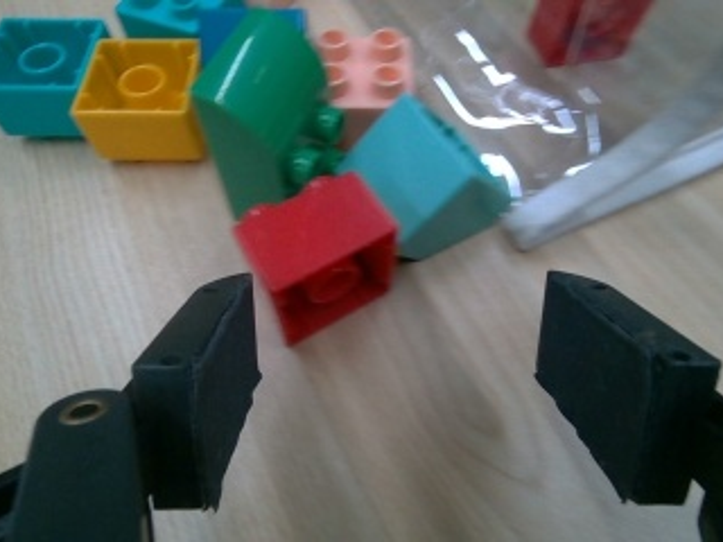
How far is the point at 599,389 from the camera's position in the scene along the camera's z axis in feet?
0.25

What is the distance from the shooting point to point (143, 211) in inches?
5.72

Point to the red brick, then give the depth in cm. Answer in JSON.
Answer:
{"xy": [321, 256], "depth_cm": 10.3}

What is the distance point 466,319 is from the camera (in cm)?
13.0

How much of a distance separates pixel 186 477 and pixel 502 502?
0.07m

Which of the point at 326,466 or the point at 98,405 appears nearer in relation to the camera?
the point at 98,405

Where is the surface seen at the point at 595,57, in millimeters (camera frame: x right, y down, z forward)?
(84, -77, 176)

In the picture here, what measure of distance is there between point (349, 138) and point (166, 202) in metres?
0.06

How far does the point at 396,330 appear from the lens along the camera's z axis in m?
0.13

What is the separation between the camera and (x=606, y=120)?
165 mm

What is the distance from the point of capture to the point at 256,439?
115 millimetres

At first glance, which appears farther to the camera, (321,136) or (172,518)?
(321,136)

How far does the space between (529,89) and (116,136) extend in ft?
0.44

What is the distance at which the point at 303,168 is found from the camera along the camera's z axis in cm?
12.1

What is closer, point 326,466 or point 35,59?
point 326,466

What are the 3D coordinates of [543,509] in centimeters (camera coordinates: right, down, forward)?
(4.0, 5.3, 10.9)

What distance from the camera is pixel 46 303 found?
13.1 centimetres

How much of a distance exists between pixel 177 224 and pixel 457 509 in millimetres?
106
